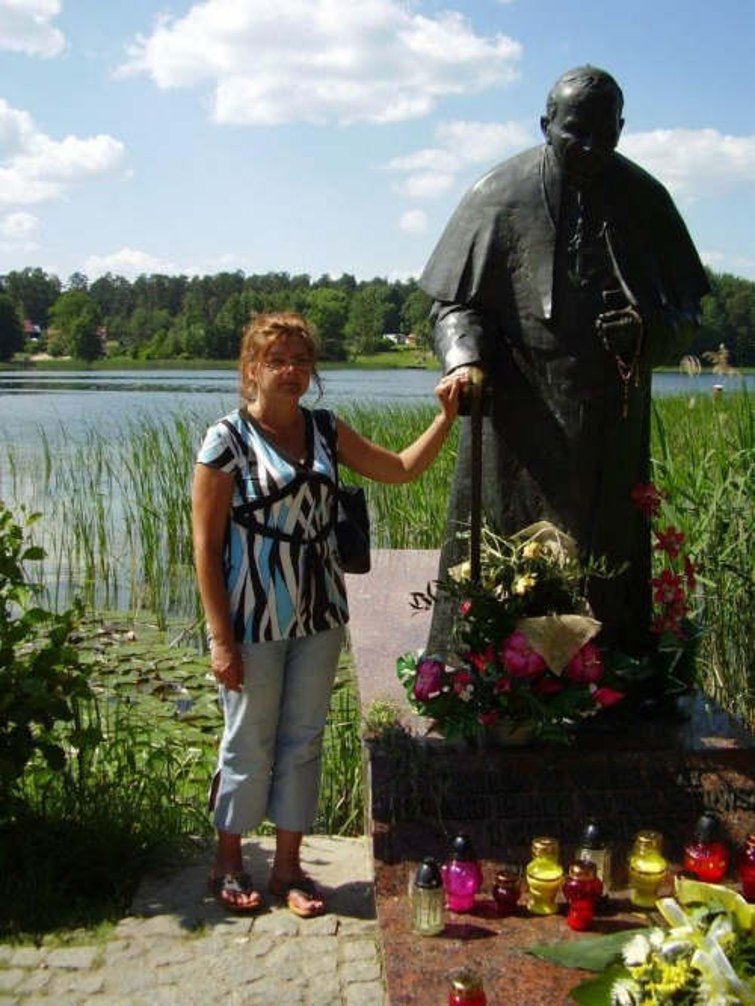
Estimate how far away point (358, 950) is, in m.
3.15
